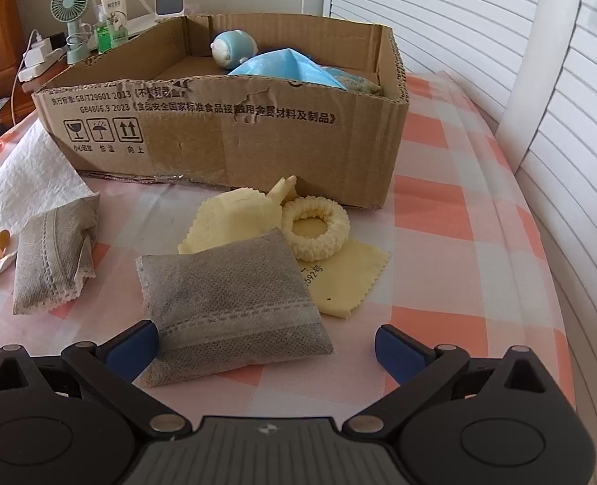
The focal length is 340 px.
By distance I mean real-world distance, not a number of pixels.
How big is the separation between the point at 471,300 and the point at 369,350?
0.069 m

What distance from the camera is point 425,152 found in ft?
0.861

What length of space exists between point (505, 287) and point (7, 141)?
1.547 ft

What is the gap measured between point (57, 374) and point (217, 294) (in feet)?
0.255

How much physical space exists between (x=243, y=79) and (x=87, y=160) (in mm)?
141

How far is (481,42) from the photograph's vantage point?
342 millimetres

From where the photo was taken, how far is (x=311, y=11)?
0.818 meters

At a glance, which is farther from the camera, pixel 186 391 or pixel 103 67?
pixel 103 67

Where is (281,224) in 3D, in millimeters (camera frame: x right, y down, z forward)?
(-9, -9, 178)

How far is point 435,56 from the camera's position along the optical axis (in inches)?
17.63

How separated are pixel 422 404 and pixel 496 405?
0.73 inches

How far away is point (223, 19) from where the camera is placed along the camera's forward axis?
332mm

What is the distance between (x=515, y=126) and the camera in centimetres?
29.2

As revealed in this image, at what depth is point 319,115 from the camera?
0.161 metres

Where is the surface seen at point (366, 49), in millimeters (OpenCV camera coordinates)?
(82, -220, 336)

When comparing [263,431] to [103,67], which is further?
[103,67]

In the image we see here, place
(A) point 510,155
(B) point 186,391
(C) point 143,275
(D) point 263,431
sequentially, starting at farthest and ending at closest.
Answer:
(A) point 510,155
(C) point 143,275
(B) point 186,391
(D) point 263,431

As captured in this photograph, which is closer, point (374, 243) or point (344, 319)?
point (344, 319)

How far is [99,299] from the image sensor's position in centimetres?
15.5

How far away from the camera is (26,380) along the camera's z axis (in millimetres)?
60

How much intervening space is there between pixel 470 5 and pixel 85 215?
1.665 feet

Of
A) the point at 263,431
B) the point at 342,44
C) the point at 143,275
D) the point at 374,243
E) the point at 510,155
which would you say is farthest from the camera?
the point at 342,44

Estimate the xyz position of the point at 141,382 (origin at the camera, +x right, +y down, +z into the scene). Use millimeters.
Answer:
(-69, 63, 129)
